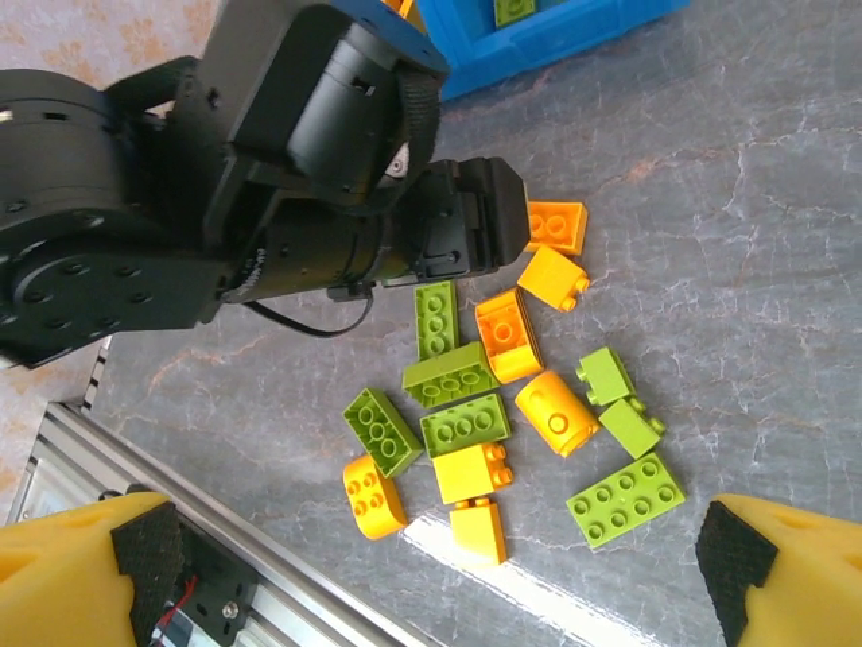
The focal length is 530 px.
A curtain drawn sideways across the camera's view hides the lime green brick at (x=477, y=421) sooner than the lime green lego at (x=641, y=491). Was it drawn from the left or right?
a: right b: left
b
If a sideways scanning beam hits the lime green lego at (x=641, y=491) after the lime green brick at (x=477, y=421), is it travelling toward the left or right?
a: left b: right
b
